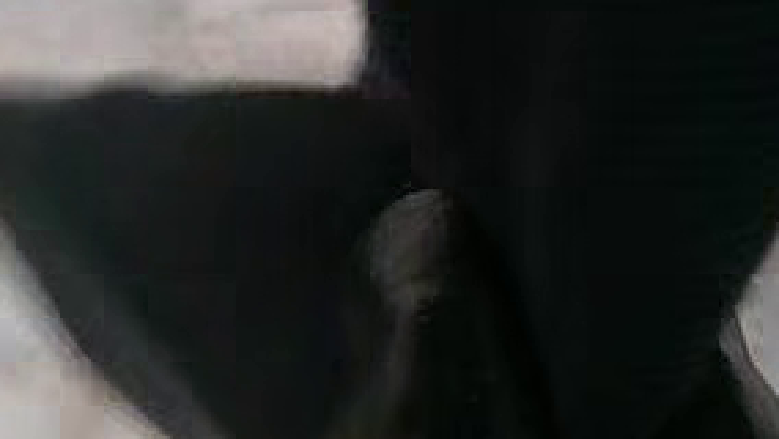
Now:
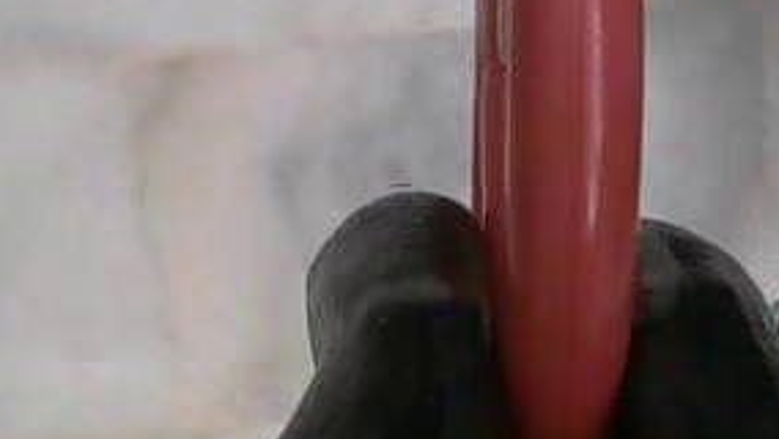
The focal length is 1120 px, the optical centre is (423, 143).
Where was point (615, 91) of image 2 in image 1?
moved
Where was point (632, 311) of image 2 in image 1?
on the gripper
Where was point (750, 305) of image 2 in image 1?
on the gripper
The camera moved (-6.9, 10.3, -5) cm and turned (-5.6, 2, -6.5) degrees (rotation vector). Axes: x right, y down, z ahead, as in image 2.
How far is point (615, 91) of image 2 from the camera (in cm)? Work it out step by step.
In image 1: it moved, so can't triangulate
Depth by eye ≈ 7.0 cm
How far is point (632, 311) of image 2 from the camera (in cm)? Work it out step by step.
In image 1: it moves with the camera, so can't triangulate
Depth by eye ≈ 7.1 cm
